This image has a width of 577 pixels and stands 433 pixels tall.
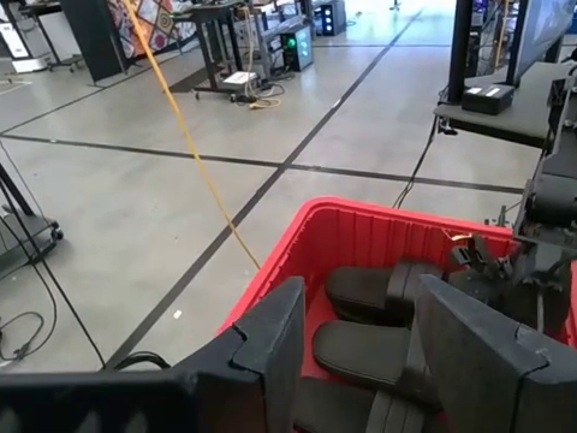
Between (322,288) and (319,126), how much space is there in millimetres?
3287

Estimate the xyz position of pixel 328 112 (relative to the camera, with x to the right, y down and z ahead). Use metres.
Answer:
(0.436, -1.109, 4.143)

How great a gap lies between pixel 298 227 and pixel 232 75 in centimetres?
489.6

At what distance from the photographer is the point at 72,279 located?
2.474 metres

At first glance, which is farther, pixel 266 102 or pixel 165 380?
pixel 266 102

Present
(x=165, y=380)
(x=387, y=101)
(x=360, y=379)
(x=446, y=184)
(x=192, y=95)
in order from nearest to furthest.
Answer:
(x=165, y=380)
(x=360, y=379)
(x=446, y=184)
(x=387, y=101)
(x=192, y=95)

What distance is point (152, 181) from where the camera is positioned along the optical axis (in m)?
3.388

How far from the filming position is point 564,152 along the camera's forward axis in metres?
0.421

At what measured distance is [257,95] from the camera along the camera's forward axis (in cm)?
483.1

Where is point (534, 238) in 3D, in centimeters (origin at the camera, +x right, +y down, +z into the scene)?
(26.4, 2.4, 39.3)

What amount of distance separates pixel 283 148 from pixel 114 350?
2.213 meters

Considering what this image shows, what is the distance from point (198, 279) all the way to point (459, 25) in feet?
5.991

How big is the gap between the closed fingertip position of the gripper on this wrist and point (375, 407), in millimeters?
511

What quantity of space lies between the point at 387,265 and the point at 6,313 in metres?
2.421

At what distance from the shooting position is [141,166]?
363.4 cm

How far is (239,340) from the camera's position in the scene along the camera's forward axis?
0.224ft

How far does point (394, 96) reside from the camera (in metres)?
4.238

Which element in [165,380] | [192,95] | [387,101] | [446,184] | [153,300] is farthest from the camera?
[192,95]

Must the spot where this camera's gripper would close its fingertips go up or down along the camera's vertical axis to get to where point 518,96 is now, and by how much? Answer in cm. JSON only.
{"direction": "up", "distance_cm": 41.1}

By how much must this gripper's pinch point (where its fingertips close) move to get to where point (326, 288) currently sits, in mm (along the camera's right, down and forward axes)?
(52, 115, 624)

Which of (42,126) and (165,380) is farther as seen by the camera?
(42,126)

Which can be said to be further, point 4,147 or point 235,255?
point 4,147

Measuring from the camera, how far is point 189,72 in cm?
603.7

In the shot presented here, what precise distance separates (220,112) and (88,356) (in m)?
3.203

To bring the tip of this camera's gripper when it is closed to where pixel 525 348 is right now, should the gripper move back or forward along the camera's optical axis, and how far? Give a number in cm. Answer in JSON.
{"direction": "back", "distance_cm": 4.6}

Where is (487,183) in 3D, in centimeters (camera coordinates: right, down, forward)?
(144.5, -24.1, 270.2)

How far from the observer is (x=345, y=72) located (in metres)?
5.168
